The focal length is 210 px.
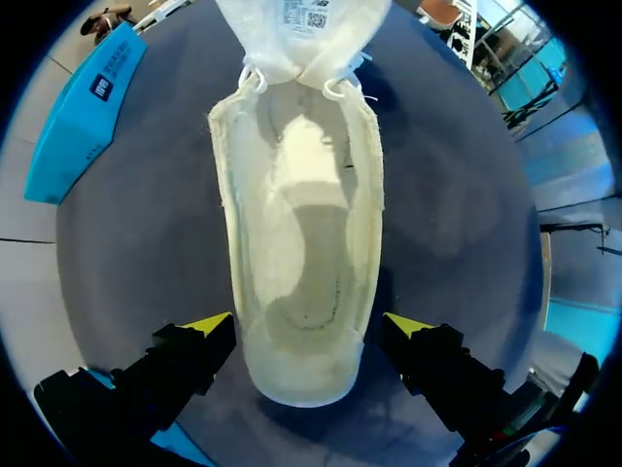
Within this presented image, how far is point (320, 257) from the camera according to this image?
0.163 meters

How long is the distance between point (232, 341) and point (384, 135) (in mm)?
215

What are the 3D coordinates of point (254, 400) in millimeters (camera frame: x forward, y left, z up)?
(171, 62, -181)

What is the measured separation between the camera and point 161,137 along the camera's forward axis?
7.44 inches

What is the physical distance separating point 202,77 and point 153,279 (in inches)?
10.83

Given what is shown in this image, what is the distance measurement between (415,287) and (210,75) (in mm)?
361

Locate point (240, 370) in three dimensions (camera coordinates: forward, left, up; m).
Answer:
(0.173, 0.071, -0.137)

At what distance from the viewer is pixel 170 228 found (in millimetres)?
182

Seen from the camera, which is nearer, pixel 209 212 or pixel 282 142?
pixel 282 142

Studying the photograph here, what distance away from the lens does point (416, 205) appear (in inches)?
6.90

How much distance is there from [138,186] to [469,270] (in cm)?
40.1

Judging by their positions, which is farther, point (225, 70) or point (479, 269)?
point (225, 70)

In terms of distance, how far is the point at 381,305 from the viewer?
0.172 m

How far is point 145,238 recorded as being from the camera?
0.599ft

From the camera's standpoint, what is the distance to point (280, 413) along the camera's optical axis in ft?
0.556

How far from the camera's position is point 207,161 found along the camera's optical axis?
185mm

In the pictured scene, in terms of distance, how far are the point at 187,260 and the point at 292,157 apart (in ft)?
0.464

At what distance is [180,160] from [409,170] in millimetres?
244

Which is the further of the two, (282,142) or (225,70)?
(225,70)

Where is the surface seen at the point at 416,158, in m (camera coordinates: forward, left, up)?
(0.178, -0.109, 0.082)

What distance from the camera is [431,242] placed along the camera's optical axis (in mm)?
173
